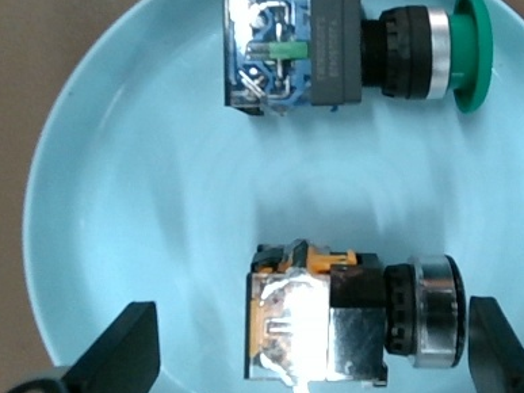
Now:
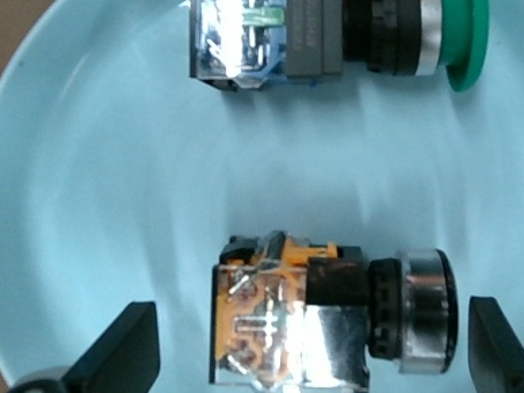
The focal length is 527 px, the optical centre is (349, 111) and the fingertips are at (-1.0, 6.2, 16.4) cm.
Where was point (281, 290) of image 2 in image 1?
[307, 295]
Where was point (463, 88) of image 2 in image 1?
[470, 110]
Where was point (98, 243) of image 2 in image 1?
[139, 252]
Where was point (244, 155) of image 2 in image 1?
[270, 171]
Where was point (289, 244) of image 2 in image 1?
[311, 252]
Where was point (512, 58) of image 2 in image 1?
[512, 79]
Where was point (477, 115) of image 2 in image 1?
[481, 132]
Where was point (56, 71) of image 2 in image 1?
[100, 98]
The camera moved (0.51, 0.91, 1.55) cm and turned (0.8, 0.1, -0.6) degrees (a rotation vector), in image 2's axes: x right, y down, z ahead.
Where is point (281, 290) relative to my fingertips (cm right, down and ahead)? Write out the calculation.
Same point in image 1: (307, 295)
Lens distortion: small
Corrected for the turn = (307, 295) rotated by (-0.8, -0.1, 0.6) degrees = (304, 303)
Shift in x = 304 - 281 = 23 px
Pixels from centre = 304 - 349 = -45 px
Depth = (focal length * move right - pixels from centre * move ahead) / shift = (527 * 0.51 - (-45) * 1.55) / 23 = (268.77 - (-69.75)) / 23 = 338.52 / 23 = 14.7 cm
Right of the camera = (x - centre x) * depth / focal length = (281 - 349) * 14.7 / 527 = -1.9 cm
Down from the camera = (y - centre y) * depth / focal length = (290 - 111) * 14.7 / 527 = 5.0 cm
From the fingertips = (right, down, depth) - fingertips = (-1.9, 5.0, 14.7) - (-1.0, 6.2, 16.4) = (-0.9, -1.2, -1.7) cm
Between the fingers? maybe
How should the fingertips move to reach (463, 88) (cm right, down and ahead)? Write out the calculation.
Same point in image 1: (470, 110)
Lens distortion: small
Corrected for the turn = (470, 110) rotated by (-0.8, -0.1, 0.6) degrees = (469, 119)
Shift in y = 119 - 88 = 31 px
Pixels from centre = 119 - 111 = 8 px
Depth = (focal length * move down - pixels from centre * move ahead) / shift = (527 * 0.91 - 8 * 1.55) / 31 = (479.57 - 12.4) / 31 = 467.17 / 31 = 15.1 cm
Right of the camera = (x - centre x) * depth / focal length = (463 - 349) * 15.1 / 527 = 3.3 cm
Down from the camera = (y - centre y) * depth / focal length = (88 - 111) * 15.1 / 527 = -0.7 cm
From the fingertips = (right, down, depth) - fingertips = (3.3, -0.7, 15.1) - (-1.0, 6.2, 16.4) = (4.3, -6.9, -1.3) cm
Between the fingers? no
